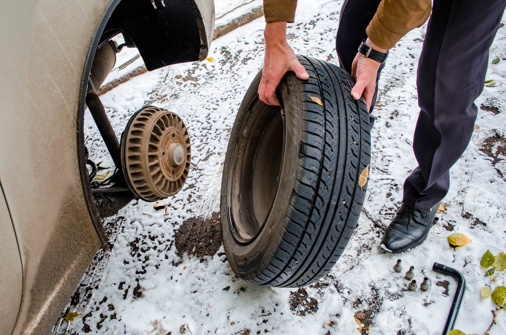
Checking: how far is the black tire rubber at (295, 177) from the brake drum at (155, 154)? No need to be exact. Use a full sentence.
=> The black tire rubber at (295, 177) and the brake drum at (155, 154) sit about 0.43 m from each other.
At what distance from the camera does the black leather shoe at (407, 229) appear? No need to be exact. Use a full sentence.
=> From the lens, the black leather shoe at (407, 229) is about 1.10 m away.
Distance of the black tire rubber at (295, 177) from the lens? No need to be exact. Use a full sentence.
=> The z-distance from the camera to the black tire rubber at (295, 177) is 0.81 m.
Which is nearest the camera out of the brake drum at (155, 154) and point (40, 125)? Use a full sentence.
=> When the brake drum at (155, 154) and point (40, 125) are compared by distance to the camera, the closer is point (40, 125).
